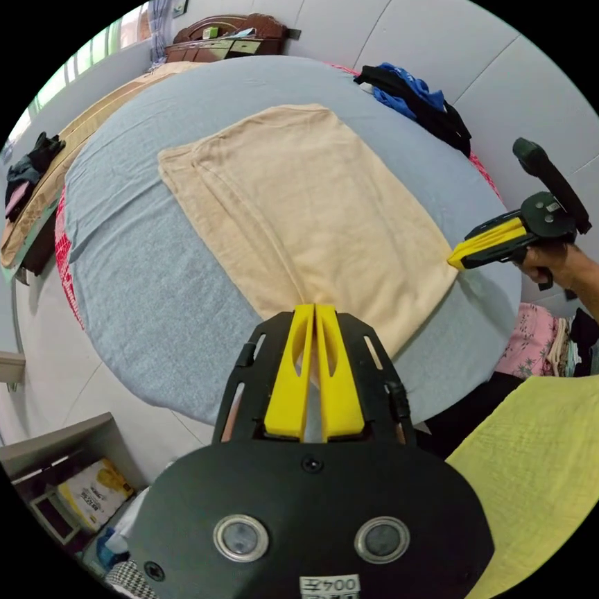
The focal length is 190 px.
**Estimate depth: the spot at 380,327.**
10.2 inches

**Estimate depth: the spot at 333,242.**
10.9 inches

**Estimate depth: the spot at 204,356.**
9.1 inches

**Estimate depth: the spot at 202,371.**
8.9 inches

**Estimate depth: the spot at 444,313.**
12.4 inches

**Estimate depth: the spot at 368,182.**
13.3 inches

